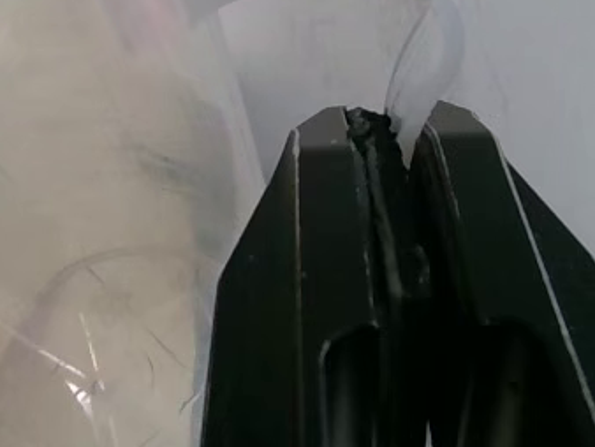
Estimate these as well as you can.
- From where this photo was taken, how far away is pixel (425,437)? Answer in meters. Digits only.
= 0.074
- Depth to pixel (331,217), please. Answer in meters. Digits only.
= 0.063
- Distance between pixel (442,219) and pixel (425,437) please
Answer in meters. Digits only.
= 0.025
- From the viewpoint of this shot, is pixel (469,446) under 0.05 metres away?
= no
